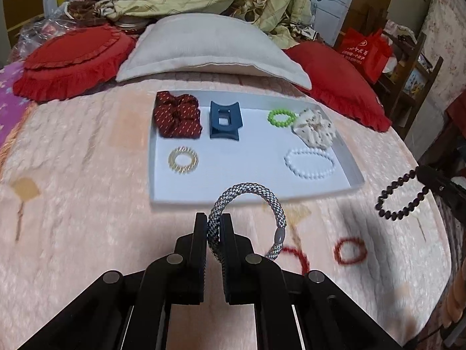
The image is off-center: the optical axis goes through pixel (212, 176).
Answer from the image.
Operator: The camera defines the axes x right, y down, z forward. What's the position of the red scrunchie relative to it in centimeters?
Robot: (-5.2, -8.1, 30.6)
